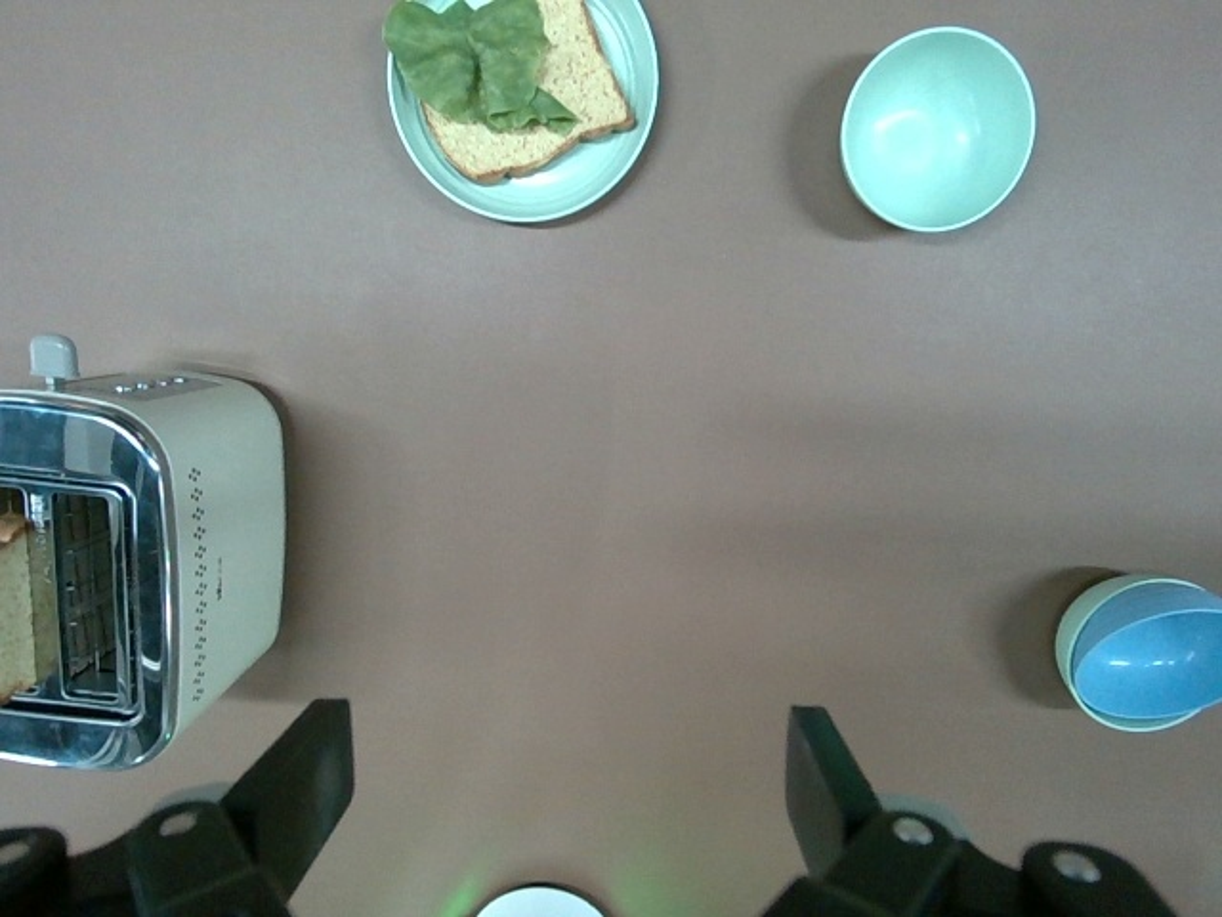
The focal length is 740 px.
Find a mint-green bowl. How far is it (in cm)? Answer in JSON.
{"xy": [940, 113], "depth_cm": 55.3}
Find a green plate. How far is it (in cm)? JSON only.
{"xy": [562, 190], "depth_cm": 56.9}
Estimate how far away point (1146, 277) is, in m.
0.584
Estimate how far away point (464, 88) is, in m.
0.526
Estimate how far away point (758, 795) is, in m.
0.682
